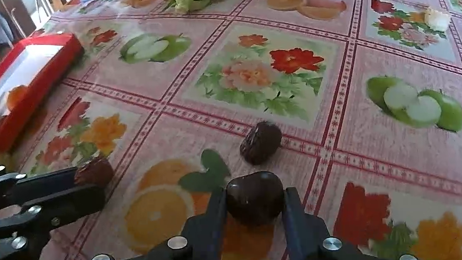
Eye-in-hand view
Check whether the dark round fruit at column 261, row 142 measures more than 40 millimeters from side to side. Answer yes or no.
=> No.
How long is the dark round fruit at column 261, row 142 physically?
=> 26 millimeters.
Pick the farther one: the dark round fruit at column 261, row 142 or the red tray.
=> The red tray.
